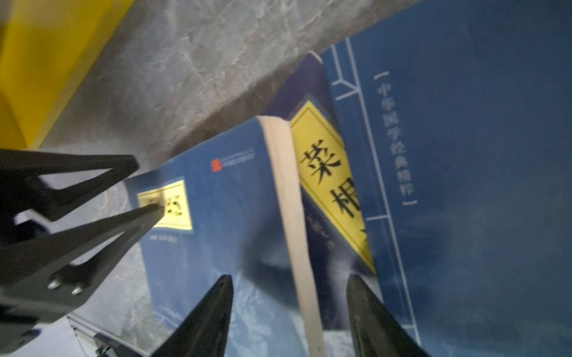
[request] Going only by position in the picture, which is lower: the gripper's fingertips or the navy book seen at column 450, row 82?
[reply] the gripper's fingertips
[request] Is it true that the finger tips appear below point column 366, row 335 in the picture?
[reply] no
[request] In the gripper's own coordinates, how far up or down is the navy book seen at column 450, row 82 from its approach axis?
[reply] 8.2 centimetres up
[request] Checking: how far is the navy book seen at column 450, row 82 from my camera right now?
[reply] 6.6 centimetres
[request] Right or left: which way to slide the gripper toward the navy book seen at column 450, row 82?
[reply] right
